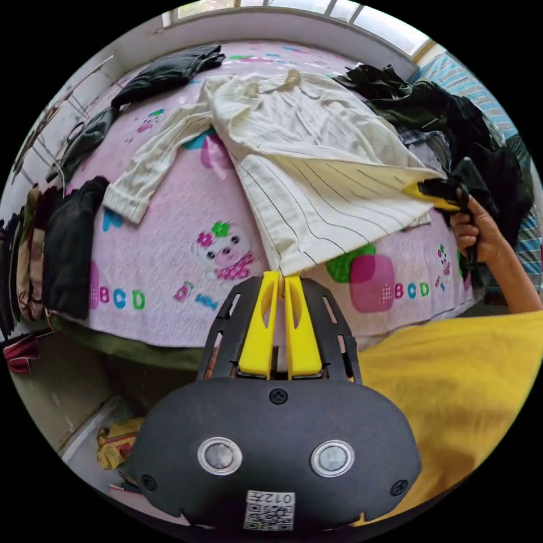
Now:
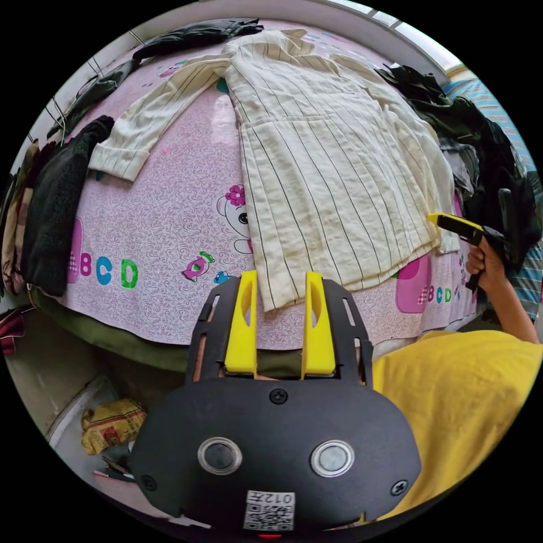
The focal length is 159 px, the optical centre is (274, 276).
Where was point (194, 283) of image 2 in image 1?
[182, 303]
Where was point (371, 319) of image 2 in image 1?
hidden
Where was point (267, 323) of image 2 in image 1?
hidden
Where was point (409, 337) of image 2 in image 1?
[377, 334]
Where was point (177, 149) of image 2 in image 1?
[161, 206]
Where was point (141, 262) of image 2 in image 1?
[147, 290]
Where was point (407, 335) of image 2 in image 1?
[374, 332]
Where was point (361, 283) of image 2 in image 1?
hidden
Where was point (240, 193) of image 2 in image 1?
[206, 237]
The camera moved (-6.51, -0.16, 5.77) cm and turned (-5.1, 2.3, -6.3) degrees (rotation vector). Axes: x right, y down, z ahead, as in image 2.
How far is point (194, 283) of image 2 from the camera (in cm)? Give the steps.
In image 1: (182, 303)
Lens distortion: too large to triangulate
Depth by eye ~ 14.7 cm
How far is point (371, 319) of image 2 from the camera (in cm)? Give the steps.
In image 1: hidden, so can't triangulate
Depth by eye ~ 18.2 cm
